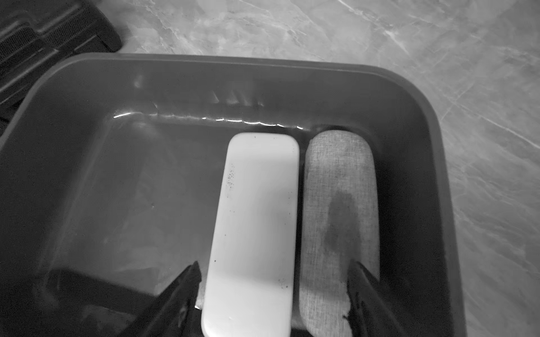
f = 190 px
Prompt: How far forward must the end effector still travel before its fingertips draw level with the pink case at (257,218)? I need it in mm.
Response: About 63 mm.

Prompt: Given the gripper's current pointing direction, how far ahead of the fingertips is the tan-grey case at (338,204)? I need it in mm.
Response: About 63 mm.

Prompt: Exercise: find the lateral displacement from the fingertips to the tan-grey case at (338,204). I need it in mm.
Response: Right 55 mm.

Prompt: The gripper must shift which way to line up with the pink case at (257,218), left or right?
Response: Left.

